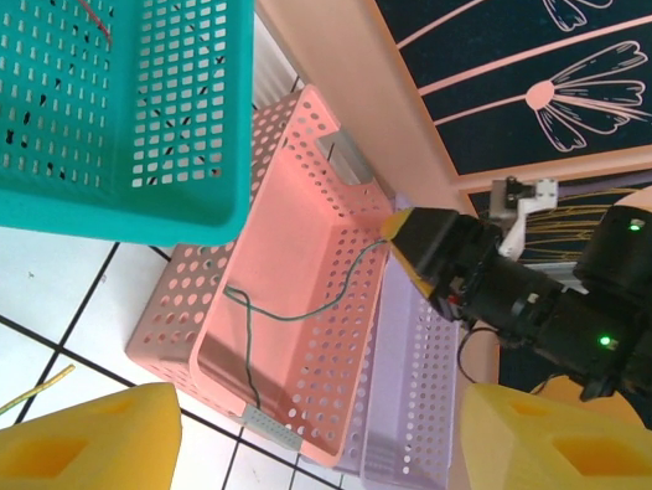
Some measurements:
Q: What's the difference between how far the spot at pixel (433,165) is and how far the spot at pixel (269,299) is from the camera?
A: roughly 0.220 m
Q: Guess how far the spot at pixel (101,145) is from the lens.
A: roughly 0.353 m
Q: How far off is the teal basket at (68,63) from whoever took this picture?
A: roughly 0.336 m
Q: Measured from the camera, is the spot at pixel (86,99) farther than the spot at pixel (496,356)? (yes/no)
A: no
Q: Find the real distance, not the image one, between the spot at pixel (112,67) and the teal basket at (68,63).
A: roughly 0.035 m
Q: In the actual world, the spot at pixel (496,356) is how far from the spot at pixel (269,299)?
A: roughly 0.513 m
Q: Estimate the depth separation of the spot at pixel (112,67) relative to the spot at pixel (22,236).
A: roughly 0.060 m
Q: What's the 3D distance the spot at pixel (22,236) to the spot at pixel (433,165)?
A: roughly 0.558 m
